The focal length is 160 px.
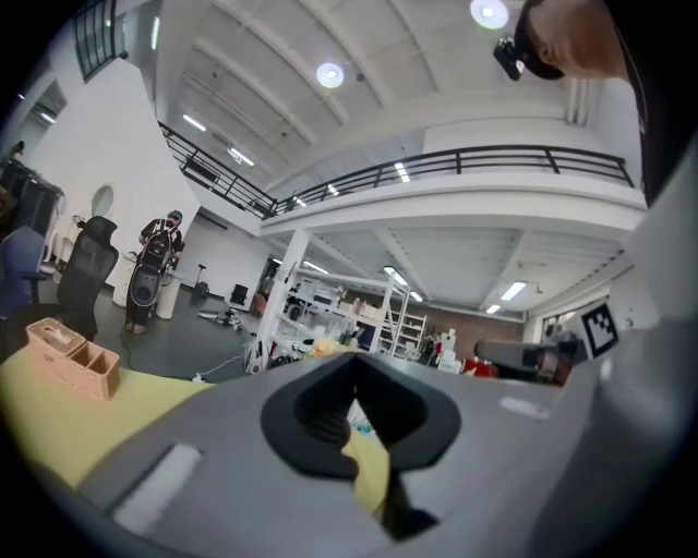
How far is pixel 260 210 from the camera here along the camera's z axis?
15.383ft

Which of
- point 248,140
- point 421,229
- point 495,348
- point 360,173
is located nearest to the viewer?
point 495,348

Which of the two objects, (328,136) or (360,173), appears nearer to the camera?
(360,173)

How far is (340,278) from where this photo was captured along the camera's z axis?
211.9 cm

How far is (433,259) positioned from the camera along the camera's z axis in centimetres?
324.3

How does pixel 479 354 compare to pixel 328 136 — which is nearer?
pixel 479 354

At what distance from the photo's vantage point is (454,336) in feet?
17.970

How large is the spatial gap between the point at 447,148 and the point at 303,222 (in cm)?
297.9

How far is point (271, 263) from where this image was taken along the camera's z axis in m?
6.317

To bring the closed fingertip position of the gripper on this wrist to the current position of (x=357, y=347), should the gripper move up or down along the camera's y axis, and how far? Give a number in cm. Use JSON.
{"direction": "down", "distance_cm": 92.9}

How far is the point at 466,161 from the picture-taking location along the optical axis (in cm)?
190.0

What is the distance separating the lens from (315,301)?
225.2 cm

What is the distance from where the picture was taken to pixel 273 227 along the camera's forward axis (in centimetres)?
395.3

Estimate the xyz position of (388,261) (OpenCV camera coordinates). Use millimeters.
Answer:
(998, -312, 4296)

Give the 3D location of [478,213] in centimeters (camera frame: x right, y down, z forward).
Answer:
(126.3, -59.5, 134.5)

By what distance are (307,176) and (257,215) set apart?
9.455 ft

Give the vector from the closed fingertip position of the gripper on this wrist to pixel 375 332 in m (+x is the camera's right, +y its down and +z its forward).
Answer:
(0.236, 0.552, 1.468)

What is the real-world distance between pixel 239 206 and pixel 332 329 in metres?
4.753

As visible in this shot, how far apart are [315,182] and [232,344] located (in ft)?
23.397

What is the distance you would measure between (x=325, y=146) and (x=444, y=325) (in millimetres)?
7971

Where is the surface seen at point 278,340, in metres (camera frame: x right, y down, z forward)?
(-1.218, 1.142, 2.507)

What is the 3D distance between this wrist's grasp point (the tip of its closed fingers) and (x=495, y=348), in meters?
0.165

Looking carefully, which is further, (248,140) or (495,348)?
(248,140)

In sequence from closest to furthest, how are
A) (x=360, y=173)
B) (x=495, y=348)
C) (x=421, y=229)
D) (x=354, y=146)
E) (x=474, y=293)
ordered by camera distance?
(x=495, y=348)
(x=421, y=229)
(x=360, y=173)
(x=354, y=146)
(x=474, y=293)

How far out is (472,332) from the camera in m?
5.406

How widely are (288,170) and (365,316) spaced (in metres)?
6.571

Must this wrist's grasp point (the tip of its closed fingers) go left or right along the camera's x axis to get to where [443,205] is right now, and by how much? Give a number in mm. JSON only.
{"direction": "right", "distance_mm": 991}
